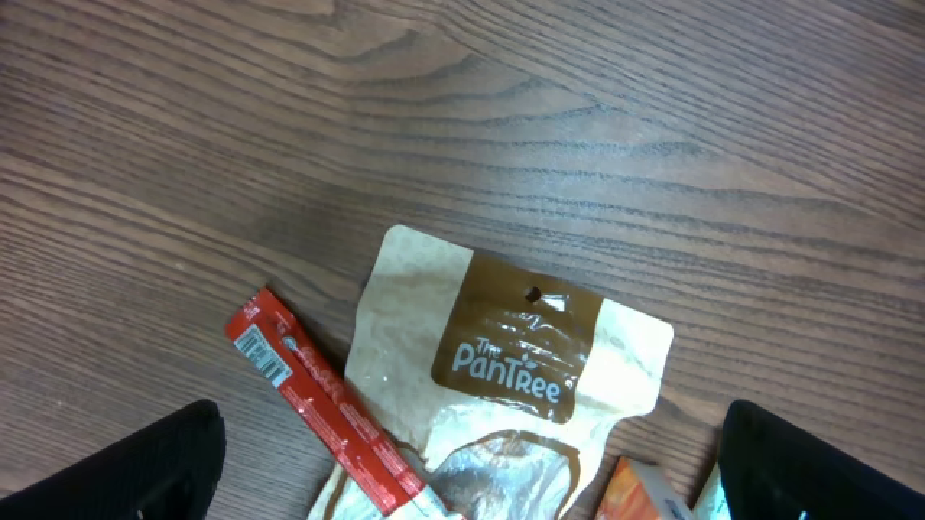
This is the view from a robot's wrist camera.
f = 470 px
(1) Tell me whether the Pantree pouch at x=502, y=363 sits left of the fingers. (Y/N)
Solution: N
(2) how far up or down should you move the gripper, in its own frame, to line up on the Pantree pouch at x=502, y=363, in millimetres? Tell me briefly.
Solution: Move 67 mm down.
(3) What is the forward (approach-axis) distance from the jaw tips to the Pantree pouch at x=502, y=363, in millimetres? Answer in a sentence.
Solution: The forward offset of the Pantree pouch at x=502, y=363 from the gripper's fingertips along the tool axis is 106 mm.
